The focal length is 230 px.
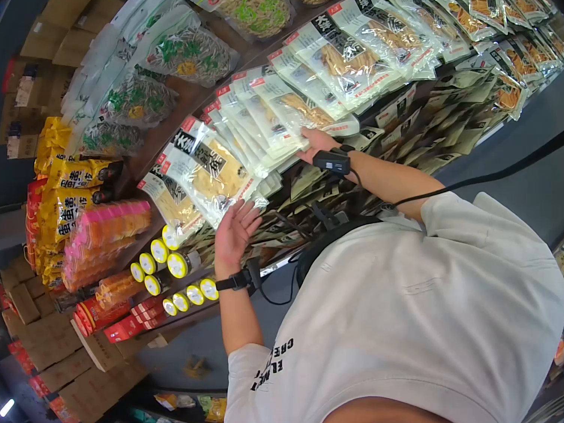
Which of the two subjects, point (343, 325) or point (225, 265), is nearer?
point (343, 325)

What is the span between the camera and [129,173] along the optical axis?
69.3 centimetres

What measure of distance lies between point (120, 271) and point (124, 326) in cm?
40.6

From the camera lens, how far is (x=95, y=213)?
1.808 ft

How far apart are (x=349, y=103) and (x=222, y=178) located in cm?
39.0

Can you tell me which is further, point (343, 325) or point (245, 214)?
point (245, 214)

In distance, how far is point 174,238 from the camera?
76.5 cm

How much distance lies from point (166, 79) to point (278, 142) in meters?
0.45

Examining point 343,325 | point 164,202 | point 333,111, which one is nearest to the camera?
point 343,325

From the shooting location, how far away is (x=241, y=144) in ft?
1.90

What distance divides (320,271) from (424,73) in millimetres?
551

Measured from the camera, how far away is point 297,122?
0.54 m

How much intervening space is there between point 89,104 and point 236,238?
0.55 m

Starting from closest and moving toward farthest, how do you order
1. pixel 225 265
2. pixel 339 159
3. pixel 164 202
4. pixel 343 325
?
1. pixel 343 325
2. pixel 339 159
3. pixel 225 265
4. pixel 164 202

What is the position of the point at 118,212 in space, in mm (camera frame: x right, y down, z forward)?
(-554, -1, 640)

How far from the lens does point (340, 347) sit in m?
0.19

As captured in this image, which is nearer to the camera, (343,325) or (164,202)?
(343,325)

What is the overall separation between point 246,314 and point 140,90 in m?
0.61

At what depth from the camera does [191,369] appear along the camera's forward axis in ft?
6.37

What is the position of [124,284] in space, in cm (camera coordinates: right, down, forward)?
(-77.9, 35.8, 90.1)

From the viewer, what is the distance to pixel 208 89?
54.3cm

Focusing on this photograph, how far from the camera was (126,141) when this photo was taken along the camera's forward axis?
59.0cm

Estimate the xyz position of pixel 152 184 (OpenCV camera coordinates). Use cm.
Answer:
(-47.4, -10.2, 74.7)
